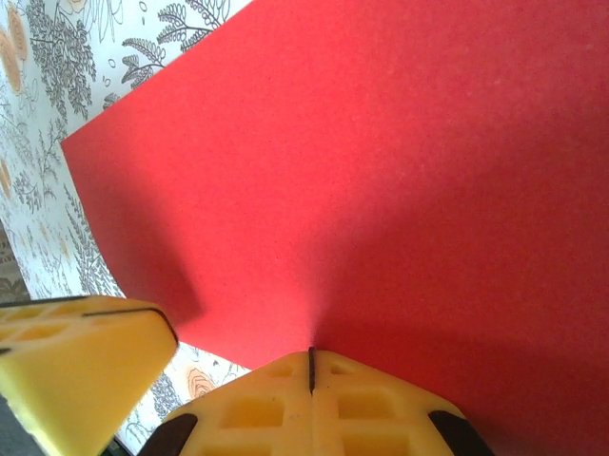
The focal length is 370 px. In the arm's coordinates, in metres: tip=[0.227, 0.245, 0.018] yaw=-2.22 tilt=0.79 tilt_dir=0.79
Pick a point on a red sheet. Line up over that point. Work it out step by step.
Red sheet: at (366, 180)
Where the gripper would land: (318, 364)
Offset right in the image: about 0.014 m
Offset up in the image: about 0.049 m
Image right, in the arm's axes = (cos(yaw), sin(yaw)) = (cos(-2.22), sin(-2.22)) = (-0.605, -0.797)
Image up, in the arm's axes = (-sin(yaw), cos(yaw)) = (0.797, -0.605)
Move = offset right * image right + offset up * image up = 0.014 * (-0.605, -0.797) + 0.049 * (0.797, -0.605) = (0.031, -0.041) m
Target = tip + move = (0.227, 0.245) + (0.031, -0.041) = (0.258, 0.204) m
Length of the move = sqrt(0.031^2 + (-0.041)^2) = 0.051 m
Already lined up (within 0.02 m)? 0.051 >= 0.02, so no
